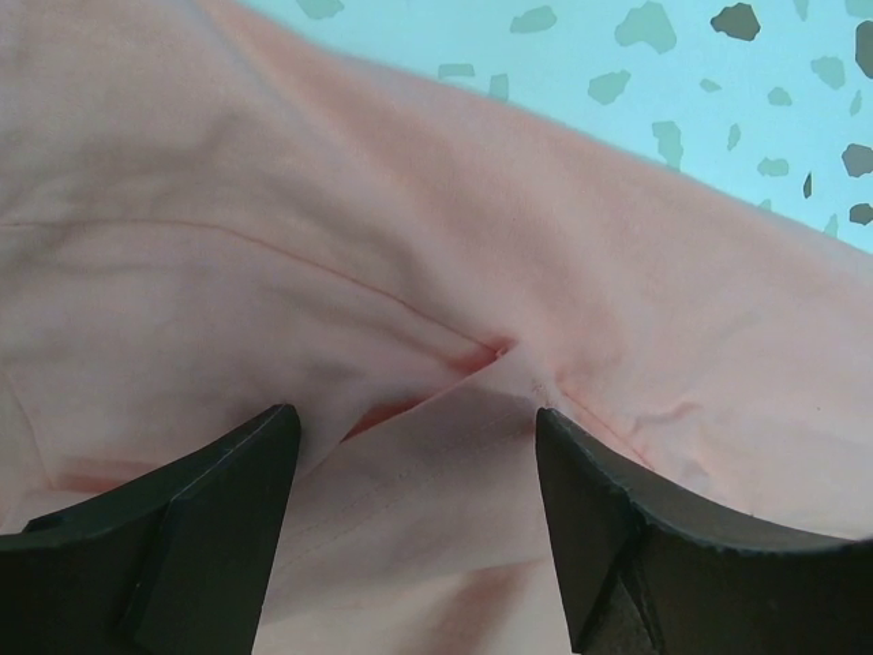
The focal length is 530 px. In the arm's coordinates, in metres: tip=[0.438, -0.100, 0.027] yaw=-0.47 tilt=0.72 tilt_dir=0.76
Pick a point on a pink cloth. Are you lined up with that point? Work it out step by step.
Pink cloth: pixel (253, 219)
Going straight down, the gripper lands at: (408, 410)
Gap right in the picture ≈ -0.041 m
Gap up in the picture ≈ 0.054 m
Picture right, in the arm's axes = (cos(yaw), sin(yaw)) = (cos(-0.47), sin(-0.47)) = (0.892, -0.453)
Picture up, in the arm's axes = (-sin(yaw), cos(yaw)) = (0.453, 0.892)
Move = gap right × picture right + gap up × picture up = -0.041 × (0.892, -0.453) + 0.054 × (0.453, 0.892) = (-0.012, 0.067) m
New position = tip + move = (0.438, -0.100) + (-0.012, 0.067) = (0.426, -0.033) m
Length of the move = √((-0.012)² + 0.067²) = 0.068 m
Lined up (within 0.02 m)? 0.068 ≥ 0.02, so no
